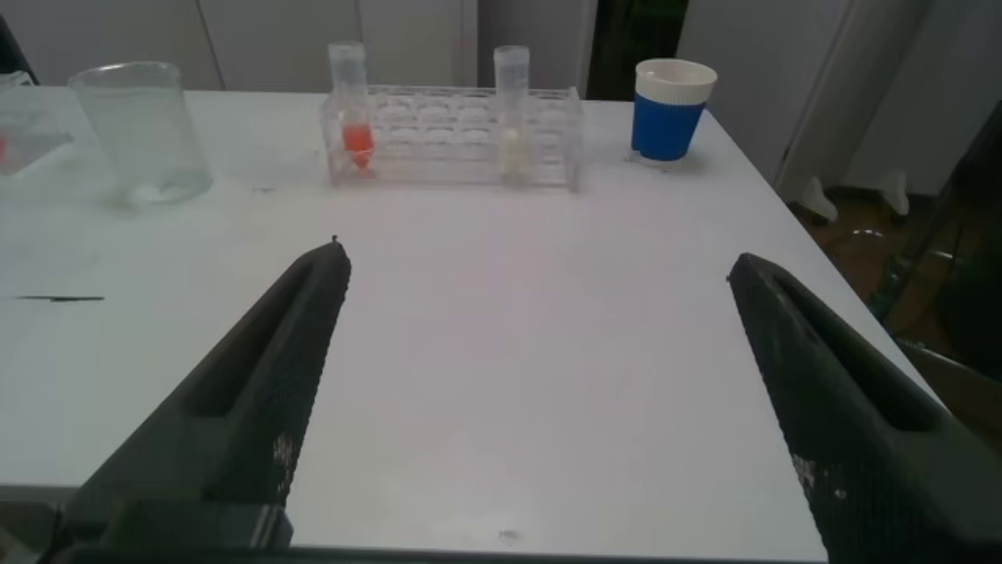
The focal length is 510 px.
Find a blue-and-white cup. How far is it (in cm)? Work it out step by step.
Position in the image: (677, 80)
Edges: (670, 160), (677, 59)
Apparent size = sqrt((677 - 670)**2 + (160 - 59)**2) = 101 px
Physical size ~ 9.9 cm
Depth = focal length * physical size / apparent size = 510 * 9.9 / 101 = 50.0 cm
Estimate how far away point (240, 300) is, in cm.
36.5
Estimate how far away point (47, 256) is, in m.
0.400
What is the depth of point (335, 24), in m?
1.291
